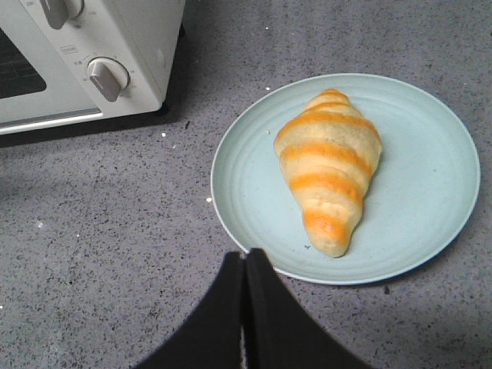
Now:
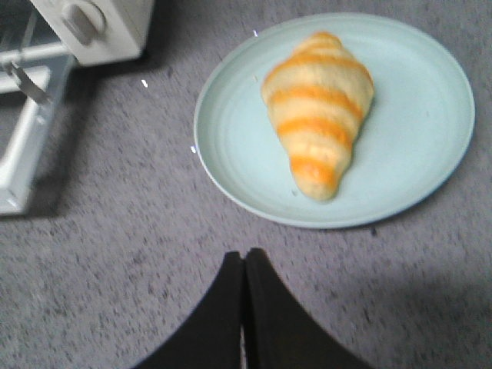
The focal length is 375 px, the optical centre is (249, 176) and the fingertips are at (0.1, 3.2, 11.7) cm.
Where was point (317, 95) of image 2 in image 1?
[328, 151]
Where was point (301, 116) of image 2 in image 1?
[313, 171]
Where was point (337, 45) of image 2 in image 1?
[346, 102]
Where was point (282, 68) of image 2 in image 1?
[294, 123]
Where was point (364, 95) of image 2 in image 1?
[372, 152]
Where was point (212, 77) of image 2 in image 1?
[228, 130]
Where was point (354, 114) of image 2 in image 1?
[364, 171]
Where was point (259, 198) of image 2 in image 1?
[272, 252]
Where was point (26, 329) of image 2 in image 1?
out of view
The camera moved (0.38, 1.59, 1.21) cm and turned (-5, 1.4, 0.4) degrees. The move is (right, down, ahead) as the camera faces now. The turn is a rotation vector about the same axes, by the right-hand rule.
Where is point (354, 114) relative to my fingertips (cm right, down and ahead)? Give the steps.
In image 1: (364, 171)
Lens distortion: small
Without the rotation = (364, 171) rotated by (5, -1.4, -0.4) degrees = (354, 138)
Disparity in y = 138 - 114 = 24 px
Pixels from centre = 138 - 176 = -38 px
Depth = (focal length * move down - pixels from centre * move ahead) / disparity = (375 * 1.59 - (-38) * 1.21) / 24 = (596.25 - (-45.98)) / 24 = 642.23 / 24 = 26.8 cm
Right of the camera = (x - centre x) * depth / focal length = (354 - 249) * 26.8 / 375 = 7.5 cm
Down from the camera = (y - centre y) * depth / focal length = (114 - 176) * 26.8 / 375 = -4.4 cm
Offset = (right, down, depth) - fingertips = (7.5, -4.4, 26.8) - (0.1, 3.2, 11.7) = (7.4, -7.6, 15.1) cm
Between the fingers? no
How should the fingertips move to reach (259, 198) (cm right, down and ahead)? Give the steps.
In image 1: (272, 252)
Lens distortion: small
Without the rotation = (272, 252) rotated by (5, -1.4, -0.4) degrees = (263, 218)
Disparity in y = 218 - 198 = 20 px
Pixels from centre = 218 - 176 = 42 px
Depth = (focal length * move down - pixels from centre * move ahead) / disparity = (375 * 1.59 - 42 * 1.21) / 20 = (596.25 - 50.82) / 20 = 545.43 / 20 = 27.3 cm
Right of the camera = (x - centre x) * depth / focal length = (259 - 249) * 27.3 / 375 = 0.7 cm
Down from the camera = (y - centre y) * depth / focal length = (198 - 176) * 27.3 / 375 = 1.6 cm
Offset = (right, down, depth) - fingertips = (0.7, 1.6, 27.3) - (0.1, 3.2, 11.7) = (0.6, -1.6, 15.6) cm
Between the fingers? no
